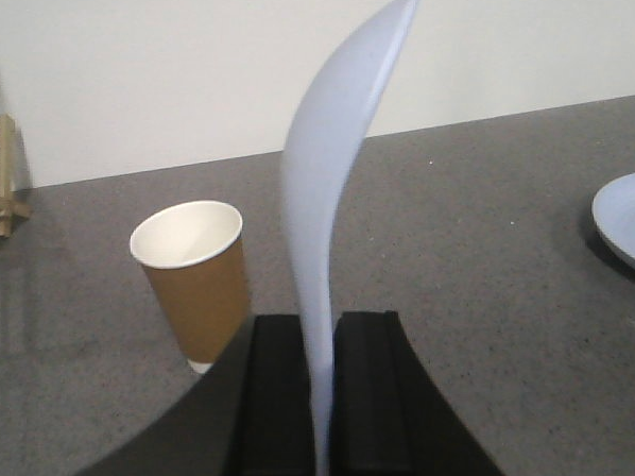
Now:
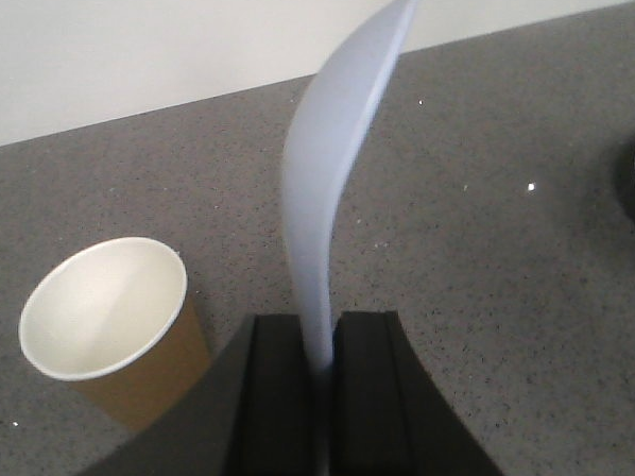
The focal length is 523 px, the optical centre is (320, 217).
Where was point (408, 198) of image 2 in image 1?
[412, 225]
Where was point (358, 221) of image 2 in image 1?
[370, 239]
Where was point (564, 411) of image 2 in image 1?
[517, 368]
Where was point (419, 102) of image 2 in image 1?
[430, 162]
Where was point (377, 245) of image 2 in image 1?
[384, 256]
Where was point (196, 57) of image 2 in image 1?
[256, 120]
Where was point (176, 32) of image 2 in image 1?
[243, 100]
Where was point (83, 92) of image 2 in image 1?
[166, 141]
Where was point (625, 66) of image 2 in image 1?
[602, 144]
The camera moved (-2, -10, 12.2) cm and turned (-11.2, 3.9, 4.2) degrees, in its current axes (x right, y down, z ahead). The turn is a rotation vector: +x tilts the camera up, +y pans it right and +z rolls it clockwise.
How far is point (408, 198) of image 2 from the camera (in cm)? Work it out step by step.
Match in image 1: (412, 225)
Lens distortion: small
Without the rotation = (412, 225) rotated by (11.2, -3.9, -4.2) degrees = (373, 117)
Shift in y = 117 − 198 = -81 px
Pixels from centre = 117 − 217 = -100 px
Depth = (focal length × move down − pixels from centre × move ahead) / shift = (523 × (-10) − (-100) × 12.2) / (-81) = (-5230 − (-1220)) / (-81) = -4010 / (-81) = 49.5 cm
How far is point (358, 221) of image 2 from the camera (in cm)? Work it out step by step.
Match in image 1: (370, 239)
Lens distortion: small
Without the rotation = (370, 239) rotated by (11.2, -3.9, -4.2) degrees = (332, 134)
Shift in y = 134 − 221 = -87 px
Pixels from centre = 134 − 217 = -83 px
Depth = (focal length × move down − pixels from centre × move ahead) / shift = (523 × (-10) − (-83) × 12.2) / (-87) = (-5230 − (-1012.6)) / (-87) = -4217.4 / (-87) = 48.5 cm
